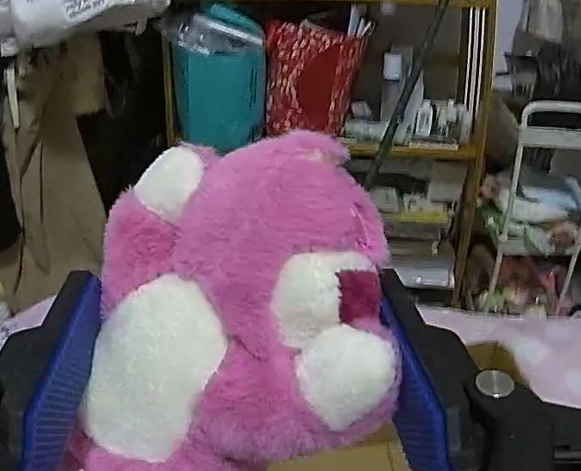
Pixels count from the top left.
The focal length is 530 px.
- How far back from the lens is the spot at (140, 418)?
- about 0.10 metres
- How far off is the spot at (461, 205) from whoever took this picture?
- about 1.21 metres
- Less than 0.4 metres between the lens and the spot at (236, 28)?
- nope
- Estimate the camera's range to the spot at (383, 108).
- about 1.16 metres
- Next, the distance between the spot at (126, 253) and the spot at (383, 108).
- about 1.11 metres
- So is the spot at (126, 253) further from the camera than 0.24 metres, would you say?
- nope
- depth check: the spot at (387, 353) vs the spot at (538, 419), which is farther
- the spot at (387, 353)
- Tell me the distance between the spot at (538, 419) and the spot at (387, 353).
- about 0.03 metres
